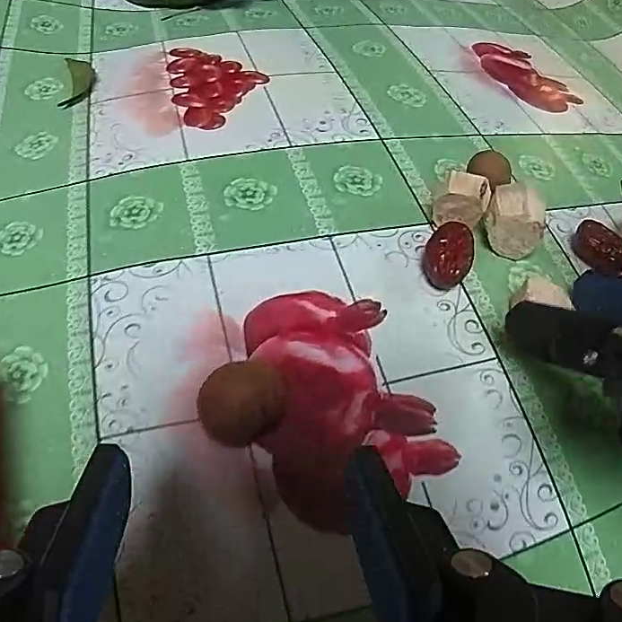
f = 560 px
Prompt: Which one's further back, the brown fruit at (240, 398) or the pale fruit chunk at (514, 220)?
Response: the pale fruit chunk

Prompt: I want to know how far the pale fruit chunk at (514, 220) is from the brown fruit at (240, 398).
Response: 5.0 inches

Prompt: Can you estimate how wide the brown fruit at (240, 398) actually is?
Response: 1.0 inches

